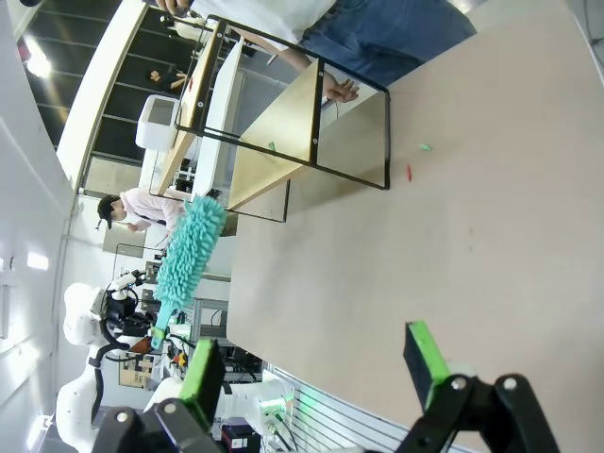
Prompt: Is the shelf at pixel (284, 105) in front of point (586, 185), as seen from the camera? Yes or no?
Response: No

